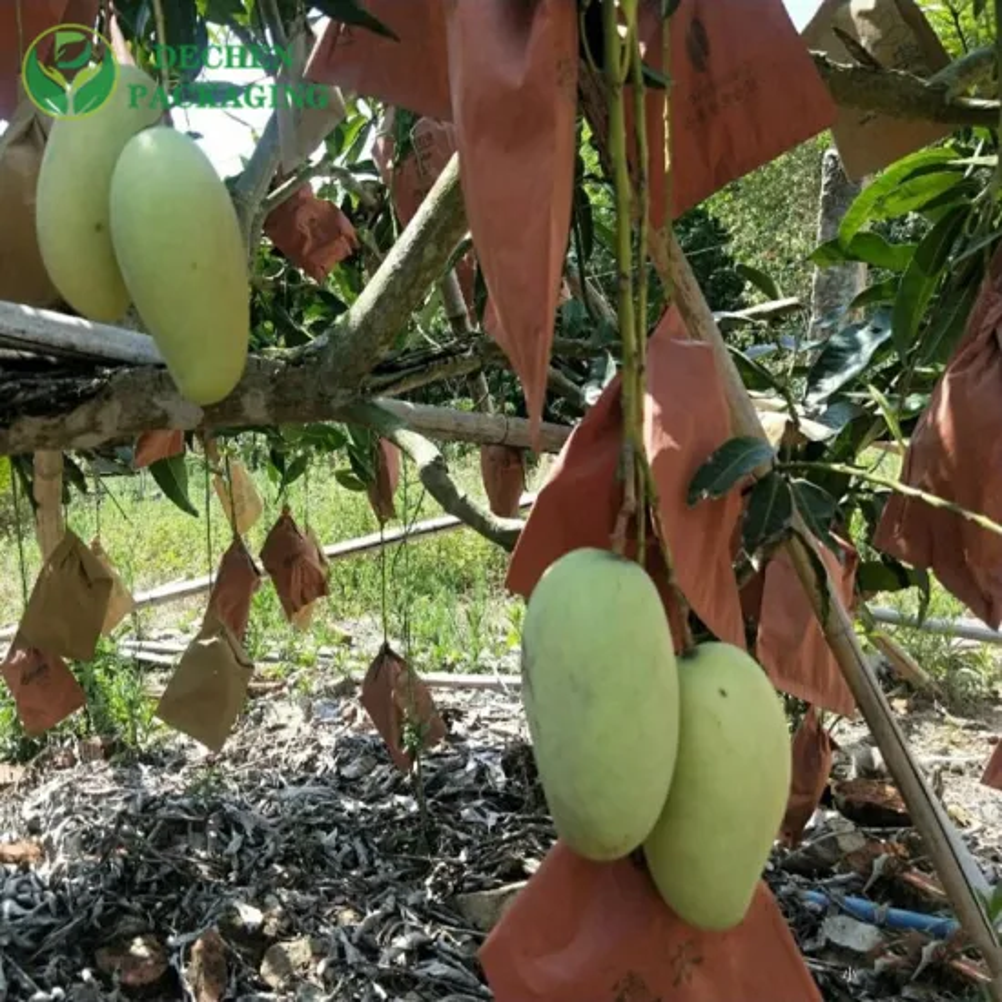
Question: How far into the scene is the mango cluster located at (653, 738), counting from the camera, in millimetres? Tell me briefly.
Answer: Estimated at 890 millimeters.

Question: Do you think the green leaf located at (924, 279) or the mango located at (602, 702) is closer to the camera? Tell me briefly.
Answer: the mango

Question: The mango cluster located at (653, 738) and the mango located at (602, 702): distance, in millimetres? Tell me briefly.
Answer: Estimated: 34 millimeters.

